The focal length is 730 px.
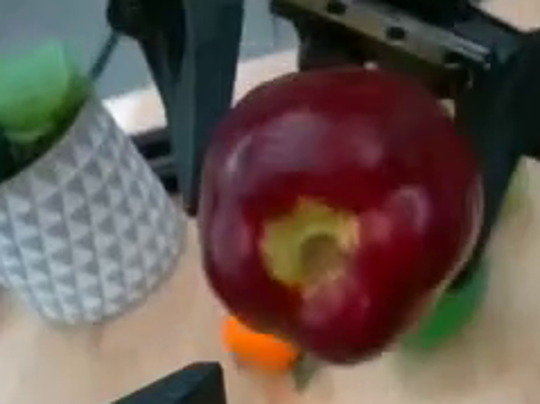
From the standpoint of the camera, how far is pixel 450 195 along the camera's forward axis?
13.6cm

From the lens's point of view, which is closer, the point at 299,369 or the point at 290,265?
the point at 290,265

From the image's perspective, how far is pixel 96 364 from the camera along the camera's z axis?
1.697ft

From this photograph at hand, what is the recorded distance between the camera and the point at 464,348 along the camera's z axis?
0.40 m

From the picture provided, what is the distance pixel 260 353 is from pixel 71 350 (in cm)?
17.7

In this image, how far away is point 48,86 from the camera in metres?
0.50

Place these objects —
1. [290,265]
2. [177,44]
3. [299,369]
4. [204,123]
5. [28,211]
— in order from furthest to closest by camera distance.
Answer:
[28,211] → [299,369] → [177,44] → [204,123] → [290,265]

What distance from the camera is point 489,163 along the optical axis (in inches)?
7.78

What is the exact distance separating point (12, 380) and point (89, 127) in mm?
186

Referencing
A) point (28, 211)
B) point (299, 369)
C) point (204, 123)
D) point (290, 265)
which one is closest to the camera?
point (290, 265)

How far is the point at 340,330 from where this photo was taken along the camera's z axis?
13.2 centimetres

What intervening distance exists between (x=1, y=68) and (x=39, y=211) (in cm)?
9.6

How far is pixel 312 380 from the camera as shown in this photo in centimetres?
42.8

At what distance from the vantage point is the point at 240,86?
693mm

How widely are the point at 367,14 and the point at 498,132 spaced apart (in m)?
0.05

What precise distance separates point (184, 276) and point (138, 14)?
34.5 centimetres

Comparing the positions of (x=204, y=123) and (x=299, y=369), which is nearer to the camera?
(x=204, y=123)

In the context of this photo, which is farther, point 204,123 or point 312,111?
point 204,123

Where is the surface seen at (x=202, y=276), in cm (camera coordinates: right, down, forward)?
(-4.6, 5.4, 54.0)

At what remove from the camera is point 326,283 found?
13.1cm

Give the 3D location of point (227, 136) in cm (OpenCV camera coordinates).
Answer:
(-0.7, -1.2, 14.9)

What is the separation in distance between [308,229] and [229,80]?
2.48 inches

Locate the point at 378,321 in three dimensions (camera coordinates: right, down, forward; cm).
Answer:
(2.0, 2.2, 13.1)
